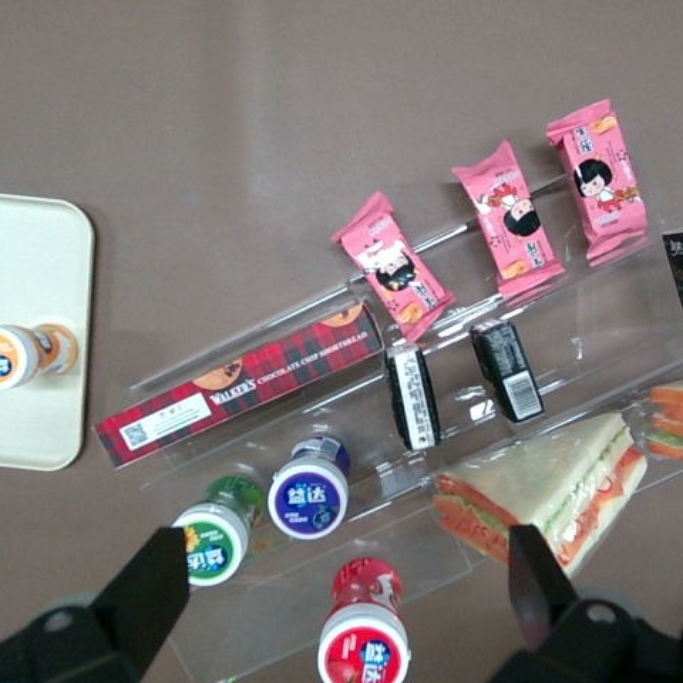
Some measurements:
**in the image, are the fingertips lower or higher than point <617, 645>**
The fingertips are higher in the image.

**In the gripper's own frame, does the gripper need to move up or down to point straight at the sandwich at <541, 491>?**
For pointing at the sandwich at <541, 491>, the required vertical shift in gripper coordinates is down.

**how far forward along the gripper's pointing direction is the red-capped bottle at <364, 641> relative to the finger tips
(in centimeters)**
16.1 cm or so.

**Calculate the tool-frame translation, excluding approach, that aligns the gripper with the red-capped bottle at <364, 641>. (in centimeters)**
Move 0.5 cm to the left and 15.1 cm down.

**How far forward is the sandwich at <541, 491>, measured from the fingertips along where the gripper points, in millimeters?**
160 mm in the pointing direction.

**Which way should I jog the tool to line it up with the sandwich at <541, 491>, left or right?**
I'm going with right.

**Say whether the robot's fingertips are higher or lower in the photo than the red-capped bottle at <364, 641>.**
In the photo, the robot's fingertips appear higher than the red-capped bottle at <364, 641>.

